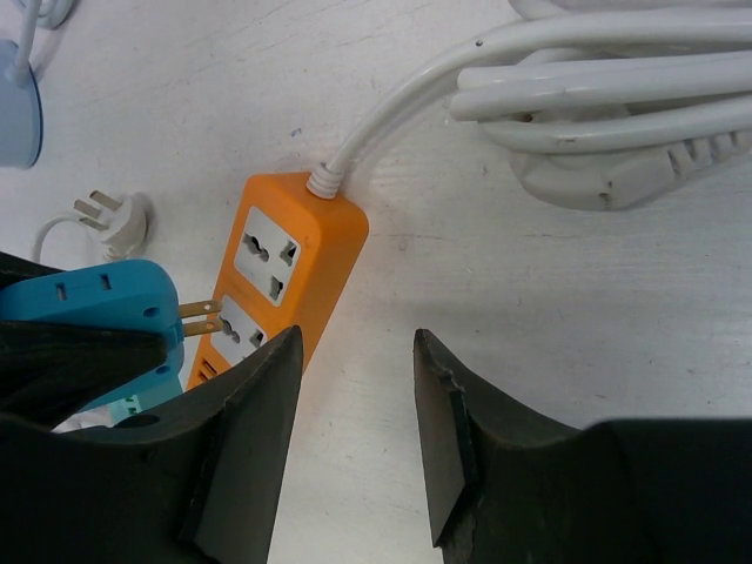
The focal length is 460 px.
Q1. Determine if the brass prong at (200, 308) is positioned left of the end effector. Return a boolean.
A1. True

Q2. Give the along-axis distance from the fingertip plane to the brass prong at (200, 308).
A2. 0.045 meters

